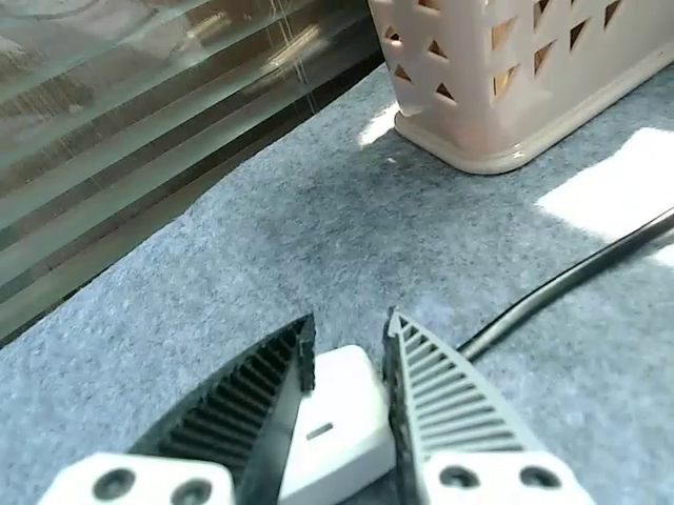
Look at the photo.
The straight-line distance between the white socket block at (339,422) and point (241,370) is 2.7cm.
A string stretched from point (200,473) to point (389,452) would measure 5.4cm.
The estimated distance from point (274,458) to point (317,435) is 1.9cm.
